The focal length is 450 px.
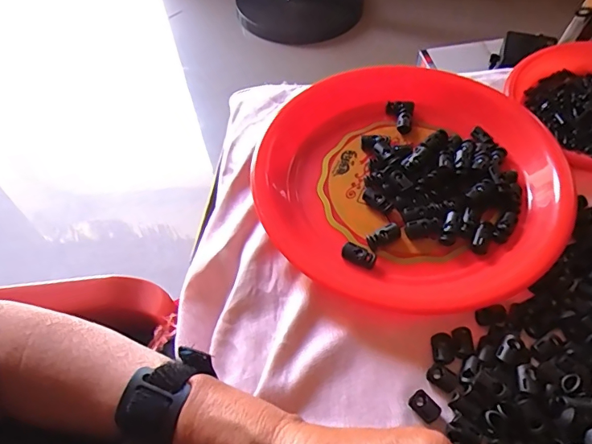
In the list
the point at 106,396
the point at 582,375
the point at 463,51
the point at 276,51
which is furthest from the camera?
the point at 276,51

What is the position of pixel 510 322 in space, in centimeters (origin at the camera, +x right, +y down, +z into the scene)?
(15.4, 7.2, 31.5)

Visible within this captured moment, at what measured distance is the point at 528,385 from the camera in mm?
276

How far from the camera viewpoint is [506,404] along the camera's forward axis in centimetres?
27.3

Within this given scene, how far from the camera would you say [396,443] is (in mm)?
213

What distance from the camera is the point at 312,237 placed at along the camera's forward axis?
0.360 m

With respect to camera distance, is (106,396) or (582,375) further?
(582,375)

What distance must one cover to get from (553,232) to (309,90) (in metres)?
0.248

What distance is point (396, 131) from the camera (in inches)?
16.70

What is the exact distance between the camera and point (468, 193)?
1.184ft

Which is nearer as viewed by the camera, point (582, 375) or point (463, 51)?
point (582, 375)

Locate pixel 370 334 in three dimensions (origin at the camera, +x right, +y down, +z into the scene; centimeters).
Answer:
(5.4, 8.1, 31.8)

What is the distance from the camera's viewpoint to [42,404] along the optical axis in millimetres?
267

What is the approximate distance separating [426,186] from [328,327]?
149 millimetres

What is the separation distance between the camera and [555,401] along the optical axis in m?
0.279

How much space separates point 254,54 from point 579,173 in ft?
3.591

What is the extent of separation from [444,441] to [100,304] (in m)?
0.274

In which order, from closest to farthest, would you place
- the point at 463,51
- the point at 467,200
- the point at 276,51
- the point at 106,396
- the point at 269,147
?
the point at 106,396 → the point at 467,200 → the point at 269,147 → the point at 463,51 → the point at 276,51

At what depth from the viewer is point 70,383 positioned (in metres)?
0.262

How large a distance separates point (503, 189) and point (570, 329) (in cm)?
12.0

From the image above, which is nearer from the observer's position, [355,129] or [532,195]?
[532,195]

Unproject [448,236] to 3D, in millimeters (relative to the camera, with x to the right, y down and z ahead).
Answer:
(122, 11, 353)

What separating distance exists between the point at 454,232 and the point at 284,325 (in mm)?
154
